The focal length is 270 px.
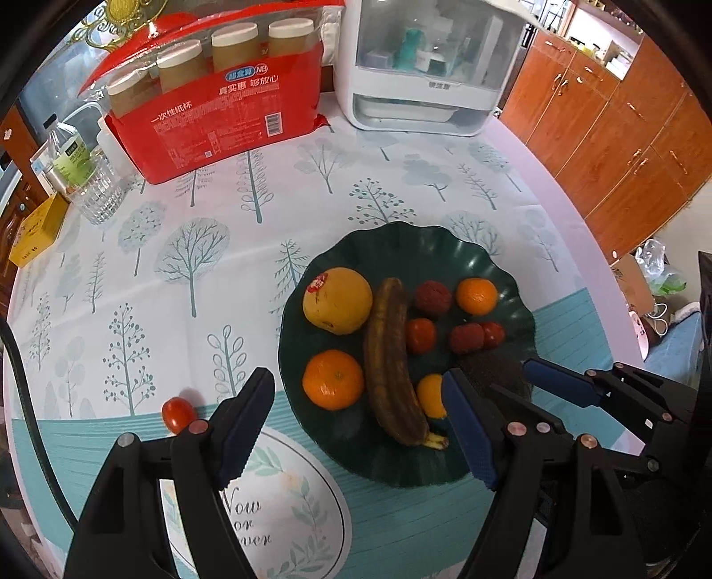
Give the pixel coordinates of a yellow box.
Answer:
(36,232)

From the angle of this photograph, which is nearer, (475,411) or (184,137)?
(475,411)

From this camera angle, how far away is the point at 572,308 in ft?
0.903

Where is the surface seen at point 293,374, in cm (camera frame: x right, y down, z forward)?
(-4.7, 5.7, 20.5)

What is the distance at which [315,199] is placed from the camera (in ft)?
0.990

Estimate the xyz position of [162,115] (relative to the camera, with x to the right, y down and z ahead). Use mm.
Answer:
(-225, -219, 203)

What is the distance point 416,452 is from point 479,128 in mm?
484

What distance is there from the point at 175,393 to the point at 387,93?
429 millimetres

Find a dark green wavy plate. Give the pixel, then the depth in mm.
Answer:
(445,241), 264 mm

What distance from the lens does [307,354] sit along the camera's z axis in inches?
8.52

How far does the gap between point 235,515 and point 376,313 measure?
0.223 metres

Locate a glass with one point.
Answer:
[98,192]

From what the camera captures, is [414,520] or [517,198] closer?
[414,520]

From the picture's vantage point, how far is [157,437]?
19.3 cm

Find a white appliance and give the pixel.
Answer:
(427,67)

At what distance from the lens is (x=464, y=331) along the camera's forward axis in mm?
219

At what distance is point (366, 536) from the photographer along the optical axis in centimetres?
17.5

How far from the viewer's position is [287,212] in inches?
11.51

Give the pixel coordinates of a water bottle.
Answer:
(76, 161)

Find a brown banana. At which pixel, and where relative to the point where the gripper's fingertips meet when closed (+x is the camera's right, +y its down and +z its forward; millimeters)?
(392, 356), offset (28, 6, 69)

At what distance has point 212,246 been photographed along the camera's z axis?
26.9cm

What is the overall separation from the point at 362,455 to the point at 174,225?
327mm

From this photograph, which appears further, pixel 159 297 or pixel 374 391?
pixel 159 297
